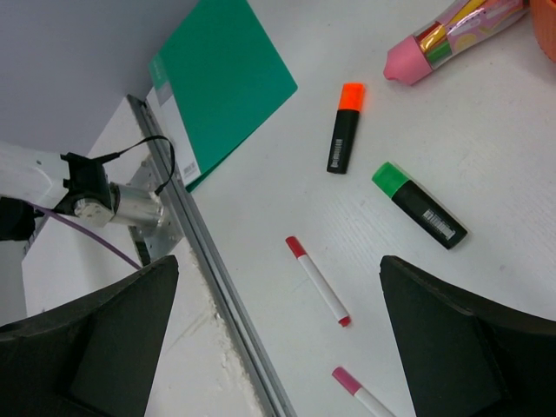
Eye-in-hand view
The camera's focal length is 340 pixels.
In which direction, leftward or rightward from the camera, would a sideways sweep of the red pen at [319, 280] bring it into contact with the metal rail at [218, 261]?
leftward

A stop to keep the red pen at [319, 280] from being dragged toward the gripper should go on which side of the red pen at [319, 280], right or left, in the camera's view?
left

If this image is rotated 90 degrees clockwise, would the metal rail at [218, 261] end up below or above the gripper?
above

